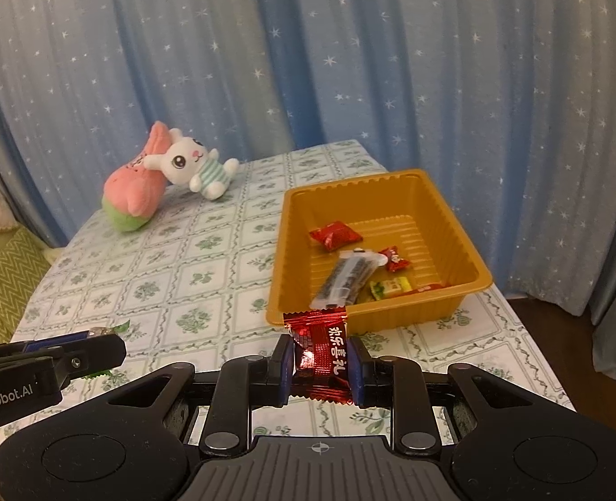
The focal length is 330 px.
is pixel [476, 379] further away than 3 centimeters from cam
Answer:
Yes
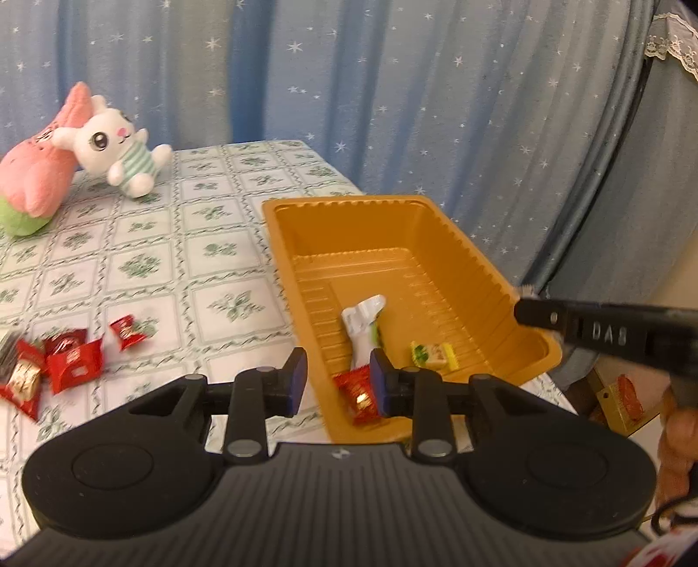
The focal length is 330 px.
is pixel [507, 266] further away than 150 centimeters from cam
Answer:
No
